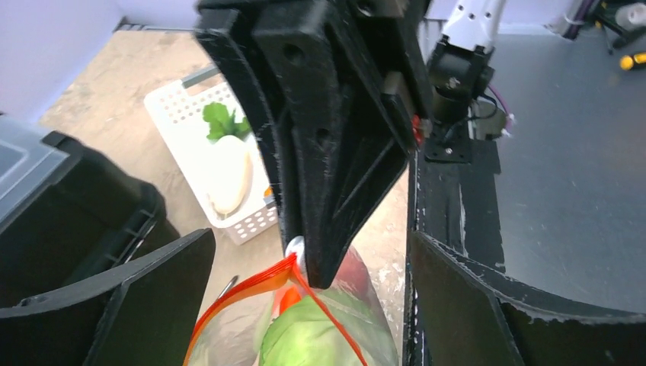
Question: Which object lies further away from the lens, pixel column 337, row 91 or pixel column 425, row 198?
A: pixel column 337, row 91 B: pixel column 425, row 198
Answer: B

Question: Which object lies further away from the lens, pixel column 435, row 170 or pixel column 381, row 58?
A: pixel column 381, row 58 B: pixel column 435, row 170
Answer: B

Question: Which object lies further away from the lens, pixel column 543, row 267 or pixel column 534, row 80?
A: pixel column 543, row 267 B: pixel column 534, row 80
Answer: B

